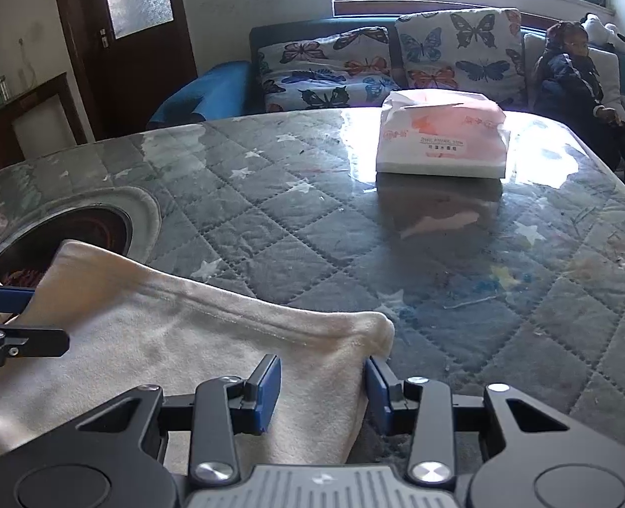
Input: I need to know: is the cloth at (182, 328) over 500 mm from the camera?
Output: No.
Input: I need to know: is the spot at pixel (47, 343) over 290 mm from the camera?
Output: No.
Input: I need to know: is the person at (570, 74) over 600 mm from the camera?
Output: Yes.
Input: I need to know: is the spot at pixel (509, 6) over 3000 mm from the camera?
Output: No.
Input: I need to know: is the spot at pixel (235, 68) over 700 mm from the camera?
Output: Yes.
Input: I need to know: is the spot at pixel (39, 318) over 510 mm from the camera?
Output: No.
Input: Can you tell how far the spot at pixel (574, 26) is from the camera?
Output: 1159 mm.
